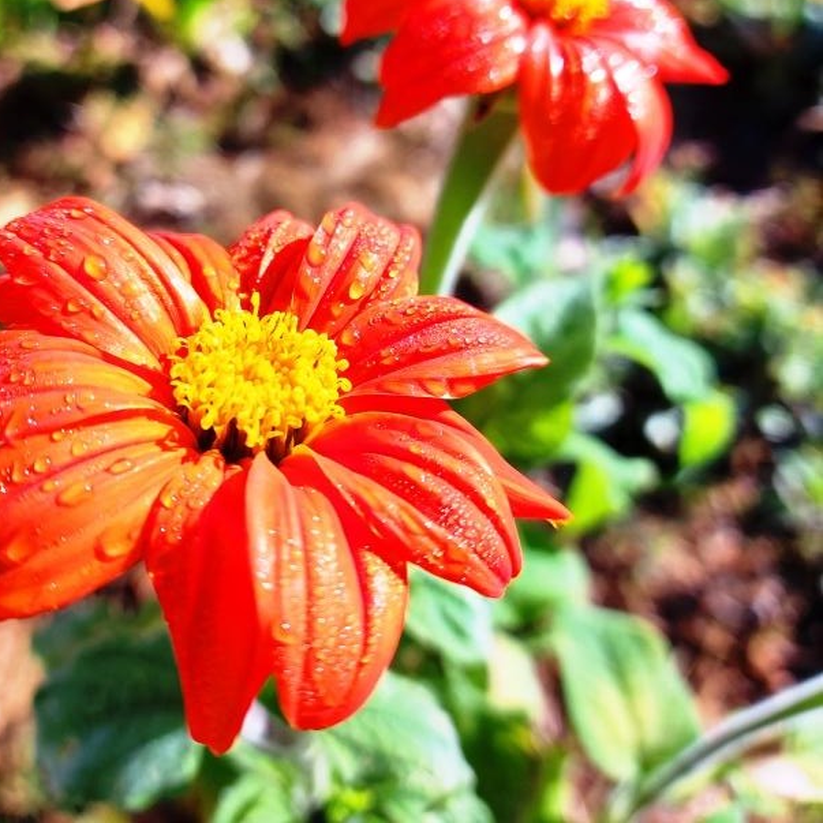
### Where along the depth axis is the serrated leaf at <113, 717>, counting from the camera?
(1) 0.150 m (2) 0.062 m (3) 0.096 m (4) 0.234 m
4

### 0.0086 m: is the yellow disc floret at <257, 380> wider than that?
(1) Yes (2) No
1

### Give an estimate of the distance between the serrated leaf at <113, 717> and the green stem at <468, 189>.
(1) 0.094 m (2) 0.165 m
1

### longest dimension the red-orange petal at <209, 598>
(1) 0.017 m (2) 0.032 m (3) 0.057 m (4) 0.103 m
2

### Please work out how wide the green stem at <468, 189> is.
0.007 m

